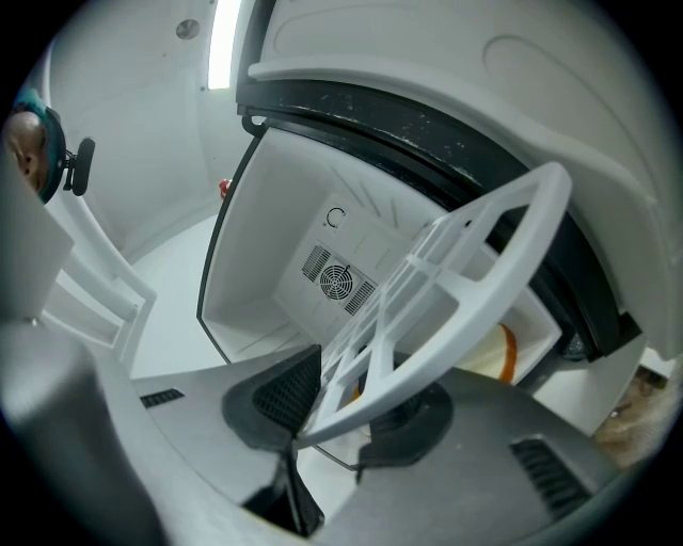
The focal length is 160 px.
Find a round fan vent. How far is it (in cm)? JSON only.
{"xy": [335, 279], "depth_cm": 36.9}
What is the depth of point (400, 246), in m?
0.314
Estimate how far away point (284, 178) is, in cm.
23.7
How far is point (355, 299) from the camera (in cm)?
36.2
